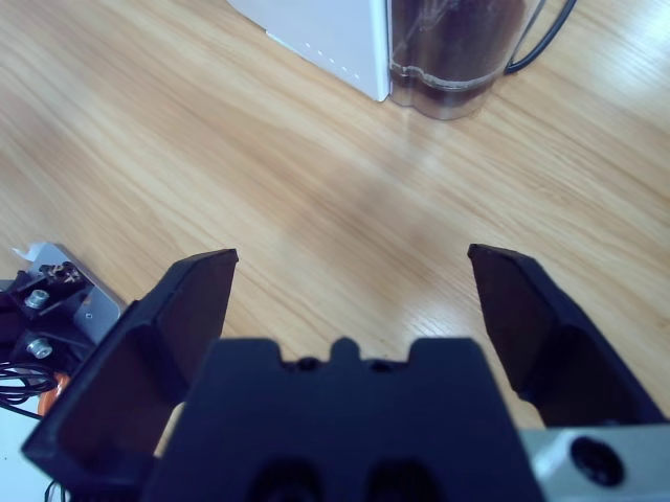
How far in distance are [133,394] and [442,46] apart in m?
0.205

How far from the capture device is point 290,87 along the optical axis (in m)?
0.262

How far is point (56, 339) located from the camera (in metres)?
0.253

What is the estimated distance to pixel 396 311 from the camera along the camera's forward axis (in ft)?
0.789

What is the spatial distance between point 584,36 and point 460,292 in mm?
216

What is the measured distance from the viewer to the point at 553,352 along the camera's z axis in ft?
0.250

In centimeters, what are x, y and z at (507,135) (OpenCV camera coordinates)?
(12.3, -9.8, 23.3)

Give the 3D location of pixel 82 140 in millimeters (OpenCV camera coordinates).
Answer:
(-250, -120, 292)

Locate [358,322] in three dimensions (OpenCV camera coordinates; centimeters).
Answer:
(1.2, 4.5, 24.4)

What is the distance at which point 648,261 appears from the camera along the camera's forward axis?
21.5 centimetres

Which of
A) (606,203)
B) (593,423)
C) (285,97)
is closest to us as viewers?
(593,423)

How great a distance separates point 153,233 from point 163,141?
83 mm

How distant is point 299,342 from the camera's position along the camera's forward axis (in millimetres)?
251

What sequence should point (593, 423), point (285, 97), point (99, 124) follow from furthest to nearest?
point (99, 124) > point (285, 97) > point (593, 423)

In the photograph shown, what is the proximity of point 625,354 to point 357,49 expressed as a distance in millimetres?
277

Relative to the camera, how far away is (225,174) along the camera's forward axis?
0.877ft

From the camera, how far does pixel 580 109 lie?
0.740ft

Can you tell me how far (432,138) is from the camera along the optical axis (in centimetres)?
24.2

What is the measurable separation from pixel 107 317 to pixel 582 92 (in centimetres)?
42.2

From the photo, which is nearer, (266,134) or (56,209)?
(266,134)

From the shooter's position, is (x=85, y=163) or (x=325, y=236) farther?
(x=85, y=163)

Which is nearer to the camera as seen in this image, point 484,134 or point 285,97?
point 484,134

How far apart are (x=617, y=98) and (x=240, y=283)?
0.321m
